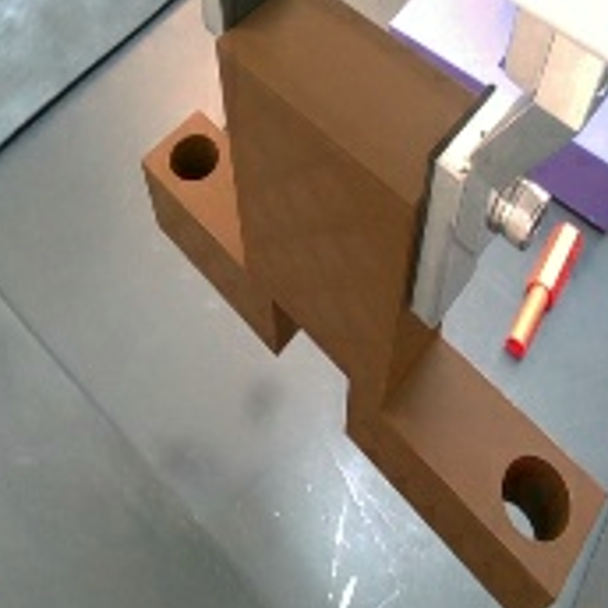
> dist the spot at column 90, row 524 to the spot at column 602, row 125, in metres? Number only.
0.439
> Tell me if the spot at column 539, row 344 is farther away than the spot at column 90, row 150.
No
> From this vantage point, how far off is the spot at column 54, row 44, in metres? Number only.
0.533
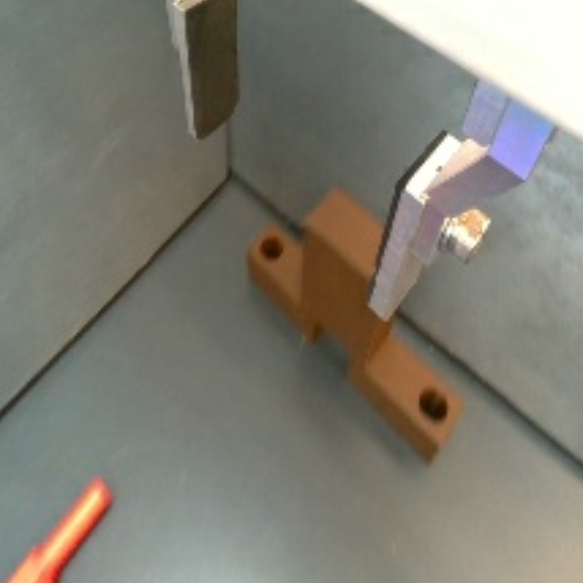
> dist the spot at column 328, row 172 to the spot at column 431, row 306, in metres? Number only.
0.119
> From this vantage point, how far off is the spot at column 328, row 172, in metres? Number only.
0.368
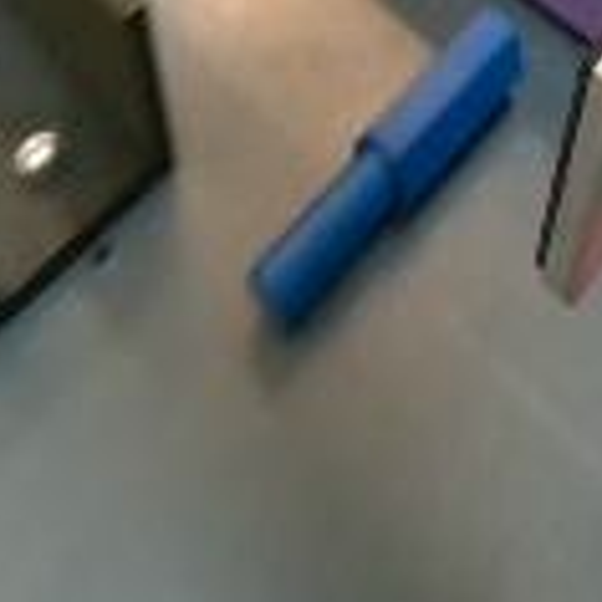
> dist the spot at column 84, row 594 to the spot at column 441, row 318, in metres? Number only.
0.104
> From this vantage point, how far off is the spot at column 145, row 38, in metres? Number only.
0.209
